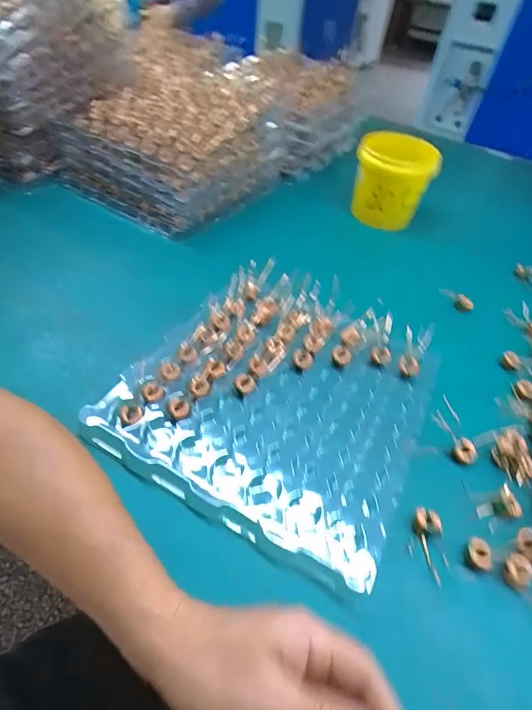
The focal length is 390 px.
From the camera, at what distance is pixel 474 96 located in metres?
2.02

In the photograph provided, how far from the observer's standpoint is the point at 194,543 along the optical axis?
1.083ft

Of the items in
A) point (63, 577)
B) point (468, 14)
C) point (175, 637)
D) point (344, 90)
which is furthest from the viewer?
point (468, 14)

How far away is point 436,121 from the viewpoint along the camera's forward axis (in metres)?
2.19

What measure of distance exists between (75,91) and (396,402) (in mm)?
733

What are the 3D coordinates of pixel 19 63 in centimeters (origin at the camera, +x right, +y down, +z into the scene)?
(-38.6, -45.6, 60.5)

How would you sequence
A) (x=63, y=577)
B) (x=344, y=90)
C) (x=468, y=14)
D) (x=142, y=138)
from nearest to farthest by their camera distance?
(x=63, y=577) → (x=142, y=138) → (x=344, y=90) → (x=468, y=14)

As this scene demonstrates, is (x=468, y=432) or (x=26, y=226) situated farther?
(x=26, y=226)

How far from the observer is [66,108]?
2.132ft

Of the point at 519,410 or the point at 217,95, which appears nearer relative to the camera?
the point at 519,410

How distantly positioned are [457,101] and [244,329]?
7.704 ft

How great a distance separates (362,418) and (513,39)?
2.32 m

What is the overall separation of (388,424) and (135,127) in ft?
1.88

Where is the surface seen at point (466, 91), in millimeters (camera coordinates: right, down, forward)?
(1047, -1378, 2018)

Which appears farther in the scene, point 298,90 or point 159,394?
point 298,90

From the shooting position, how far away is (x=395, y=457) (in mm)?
379

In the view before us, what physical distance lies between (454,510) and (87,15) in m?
0.91

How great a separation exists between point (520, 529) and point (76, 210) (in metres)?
0.74

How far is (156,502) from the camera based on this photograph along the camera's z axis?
0.34 meters

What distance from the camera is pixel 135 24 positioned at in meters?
0.70

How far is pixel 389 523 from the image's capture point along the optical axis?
1.083 feet

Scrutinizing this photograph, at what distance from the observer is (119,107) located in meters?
0.65

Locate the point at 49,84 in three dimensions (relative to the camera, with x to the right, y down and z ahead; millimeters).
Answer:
(-353, -440, 630)
